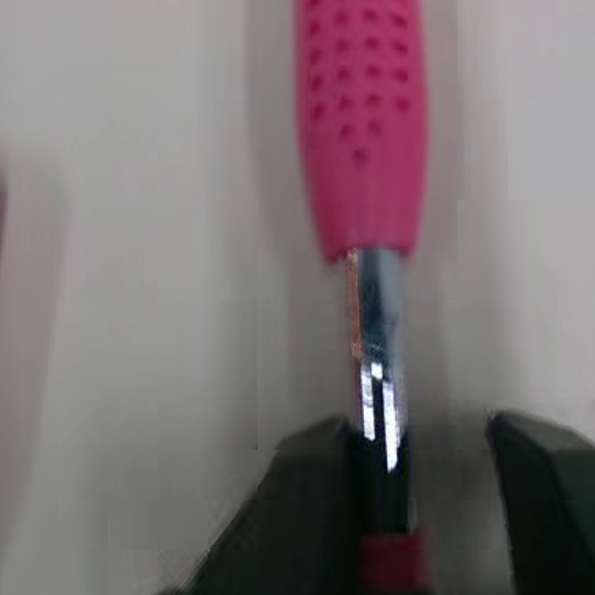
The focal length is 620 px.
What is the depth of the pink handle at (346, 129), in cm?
9.8
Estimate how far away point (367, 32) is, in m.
0.095
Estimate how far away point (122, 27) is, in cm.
10.8
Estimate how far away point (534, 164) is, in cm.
10.5
